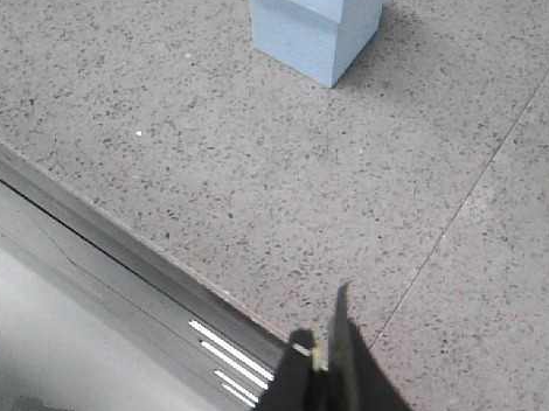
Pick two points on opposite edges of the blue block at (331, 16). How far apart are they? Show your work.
Real size ~ 7.9 cm
Endpoints: (252, 16), (379, 16)
Size in pixels = 379 - 252 = 127 px
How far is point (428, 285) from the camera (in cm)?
30.5
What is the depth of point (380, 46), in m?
0.375
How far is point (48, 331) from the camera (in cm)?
112.2
